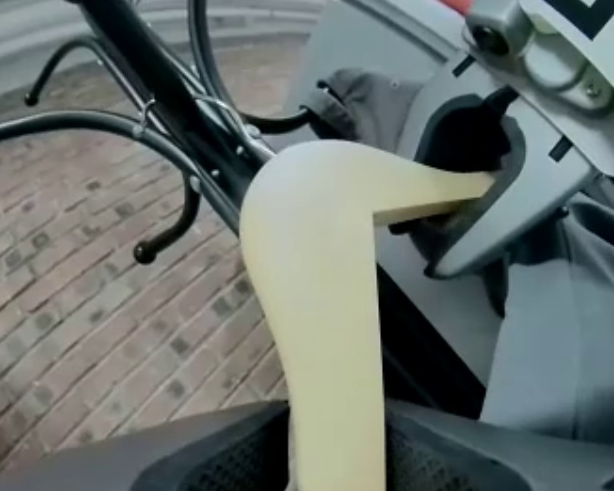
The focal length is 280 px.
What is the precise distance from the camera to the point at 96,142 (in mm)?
734

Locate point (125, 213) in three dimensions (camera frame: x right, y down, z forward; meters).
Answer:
(-0.457, -0.085, 0.656)

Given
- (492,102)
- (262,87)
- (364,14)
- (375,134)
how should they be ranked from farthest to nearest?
(262,87) → (364,14) → (375,134) → (492,102)

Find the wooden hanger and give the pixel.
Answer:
(323, 332)

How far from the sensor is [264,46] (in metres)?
1.505

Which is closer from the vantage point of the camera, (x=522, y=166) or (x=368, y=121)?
(x=522, y=166)

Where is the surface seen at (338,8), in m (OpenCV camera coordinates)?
(0.039, -0.341, 0.342)

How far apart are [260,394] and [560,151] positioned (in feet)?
2.017

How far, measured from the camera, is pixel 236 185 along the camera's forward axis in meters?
0.171

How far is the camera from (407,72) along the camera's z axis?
335 mm

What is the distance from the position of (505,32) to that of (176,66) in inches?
7.74

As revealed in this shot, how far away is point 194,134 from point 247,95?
3.677 ft

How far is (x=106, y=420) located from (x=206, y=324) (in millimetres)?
278

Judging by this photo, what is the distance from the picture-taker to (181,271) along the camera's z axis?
2.081 feet

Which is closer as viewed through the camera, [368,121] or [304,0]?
[368,121]

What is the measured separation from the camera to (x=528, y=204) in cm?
10.7

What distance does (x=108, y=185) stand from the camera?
678mm

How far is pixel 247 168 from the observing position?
0.170 m
